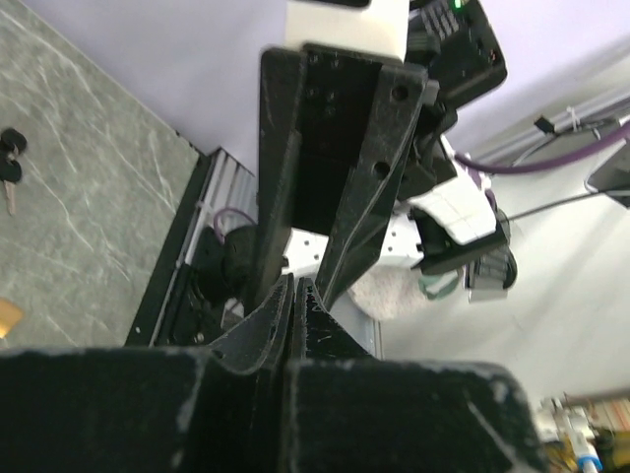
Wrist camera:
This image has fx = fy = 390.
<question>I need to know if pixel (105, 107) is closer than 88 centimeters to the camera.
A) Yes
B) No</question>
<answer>A) Yes</answer>
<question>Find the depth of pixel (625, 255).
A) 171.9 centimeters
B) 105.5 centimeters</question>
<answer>B) 105.5 centimeters</answer>
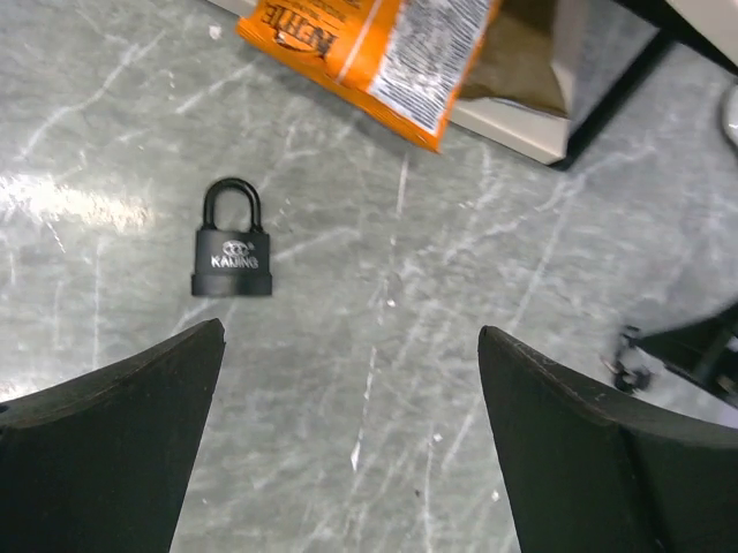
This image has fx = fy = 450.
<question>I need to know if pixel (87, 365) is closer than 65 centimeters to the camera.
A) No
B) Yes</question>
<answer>B) Yes</answer>
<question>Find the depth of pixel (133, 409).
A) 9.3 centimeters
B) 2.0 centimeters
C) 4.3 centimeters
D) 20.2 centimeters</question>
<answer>A) 9.3 centimeters</answer>
